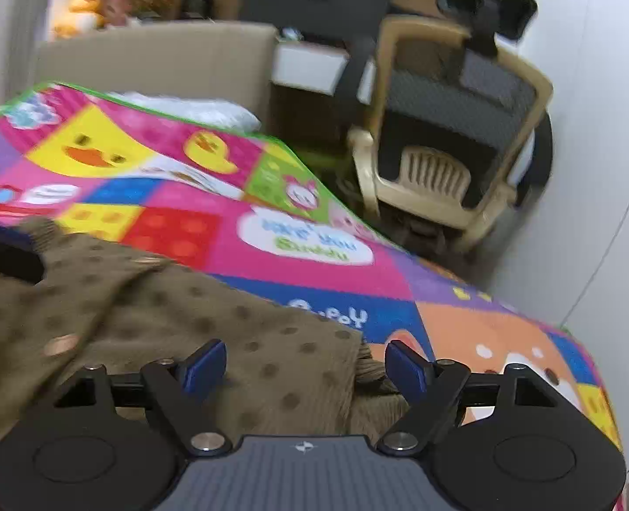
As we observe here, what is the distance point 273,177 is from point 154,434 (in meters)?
0.695

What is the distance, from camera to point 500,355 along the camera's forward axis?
0.834ft

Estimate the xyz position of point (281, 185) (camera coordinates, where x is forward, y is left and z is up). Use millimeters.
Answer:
(707, 71, 152)

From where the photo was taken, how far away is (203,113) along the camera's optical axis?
34.38 inches

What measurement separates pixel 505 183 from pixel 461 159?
0.478 ft

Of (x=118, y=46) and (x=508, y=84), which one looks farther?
(x=118, y=46)

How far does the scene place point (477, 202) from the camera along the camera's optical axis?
813mm

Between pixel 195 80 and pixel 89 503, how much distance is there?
4.289 ft

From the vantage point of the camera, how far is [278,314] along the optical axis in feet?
0.643

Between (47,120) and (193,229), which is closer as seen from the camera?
(193,229)

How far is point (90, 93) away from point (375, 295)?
2.103 ft

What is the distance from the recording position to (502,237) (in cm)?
92.3

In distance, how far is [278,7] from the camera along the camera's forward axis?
47.17 inches

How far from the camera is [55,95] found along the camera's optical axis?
41.6 cm

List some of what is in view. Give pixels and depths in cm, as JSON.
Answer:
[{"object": "white pillow", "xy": [195, 107], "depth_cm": 94.6}, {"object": "cover", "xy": [300, 243], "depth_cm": 33.3}, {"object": "beige headboard", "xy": [160, 67], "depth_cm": 104.5}]

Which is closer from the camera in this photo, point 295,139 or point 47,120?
point 47,120

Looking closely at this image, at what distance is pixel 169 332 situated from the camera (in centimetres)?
16.5

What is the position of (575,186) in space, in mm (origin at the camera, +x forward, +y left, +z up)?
(584, -613, 170)
